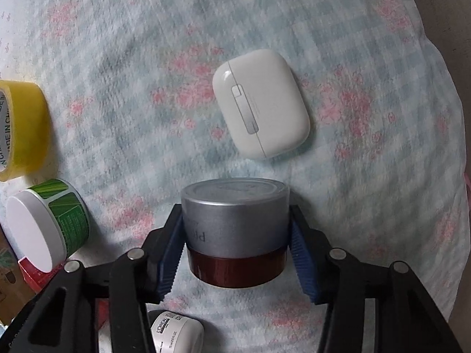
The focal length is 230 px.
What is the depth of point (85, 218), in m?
0.15
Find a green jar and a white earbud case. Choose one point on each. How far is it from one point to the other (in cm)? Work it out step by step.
Green jar: pixel (47, 226), depth ≈ 11.1 cm
White earbud case: pixel (261, 103), depth ≈ 11.0 cm
Gap in the image plane ≈ 16.4 cm
Depth gap = 11.1 - 11.0 = 0.1 cm
Distance = sqrt(gap in the image plane^2 + depth gap^2) = sqrt(16.4^2 + 0.1^2) = 16.4 cm
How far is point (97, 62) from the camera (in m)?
0.13
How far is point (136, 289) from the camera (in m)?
0.06
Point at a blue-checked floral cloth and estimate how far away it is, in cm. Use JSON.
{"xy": [160, 12], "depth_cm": 12.3}
